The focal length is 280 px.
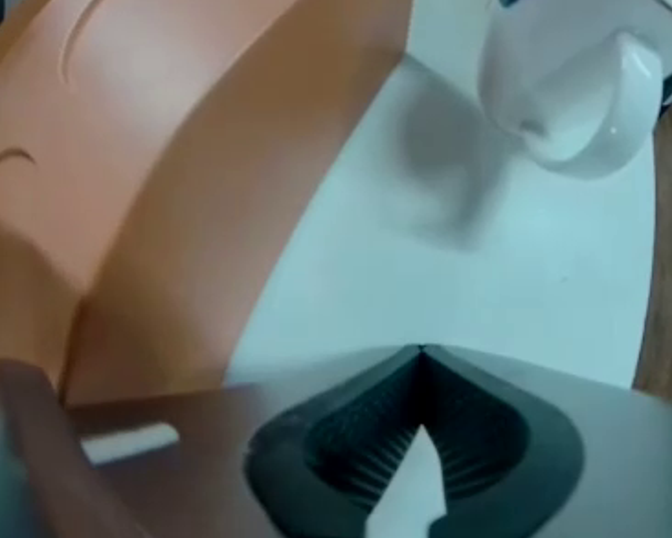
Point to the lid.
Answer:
(151,81)

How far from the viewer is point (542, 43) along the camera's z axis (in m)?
0.05

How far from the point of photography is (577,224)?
105 millimetres

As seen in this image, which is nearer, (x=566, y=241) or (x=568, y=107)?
(x=568, y=107)

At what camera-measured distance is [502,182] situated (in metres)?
0.11

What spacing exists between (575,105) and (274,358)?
15.9 cm

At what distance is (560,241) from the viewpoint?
0.351 ft

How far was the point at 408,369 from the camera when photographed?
10.2cm

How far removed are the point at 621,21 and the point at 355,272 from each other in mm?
129

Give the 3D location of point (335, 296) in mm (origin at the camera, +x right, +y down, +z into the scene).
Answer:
(-1, 12, 123)

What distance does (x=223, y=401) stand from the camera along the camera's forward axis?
148 millimetres

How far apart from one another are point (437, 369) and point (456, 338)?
2.6cm

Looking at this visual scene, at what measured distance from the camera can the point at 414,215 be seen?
119 millimetres

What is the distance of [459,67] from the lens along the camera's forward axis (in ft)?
0.38

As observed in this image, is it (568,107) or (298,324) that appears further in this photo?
(298,324)

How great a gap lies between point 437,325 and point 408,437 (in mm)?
50

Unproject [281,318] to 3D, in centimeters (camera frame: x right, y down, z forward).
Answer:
(-2.4, 2.1, 12.7)
